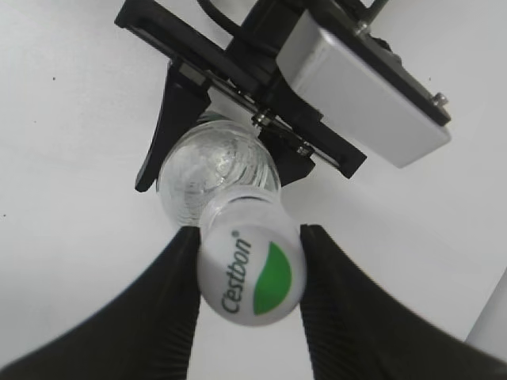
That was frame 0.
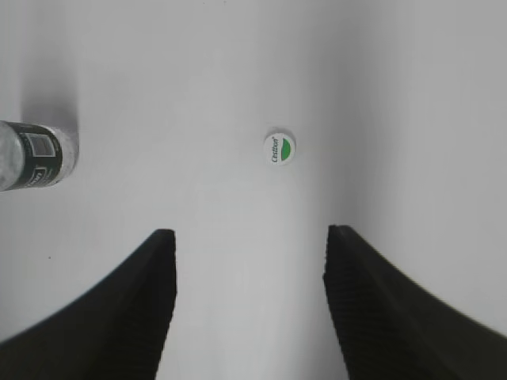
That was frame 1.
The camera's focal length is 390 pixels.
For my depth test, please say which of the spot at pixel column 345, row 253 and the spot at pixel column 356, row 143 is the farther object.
the spot at pixel column 356, row 143

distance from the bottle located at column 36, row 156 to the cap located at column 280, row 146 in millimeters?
211 mm

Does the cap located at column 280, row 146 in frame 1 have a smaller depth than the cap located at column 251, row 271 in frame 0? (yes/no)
no

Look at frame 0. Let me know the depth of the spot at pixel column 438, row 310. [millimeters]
357 mm

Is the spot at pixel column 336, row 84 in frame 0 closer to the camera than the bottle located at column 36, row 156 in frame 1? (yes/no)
yes

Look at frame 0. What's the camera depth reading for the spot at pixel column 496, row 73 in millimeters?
340 mm

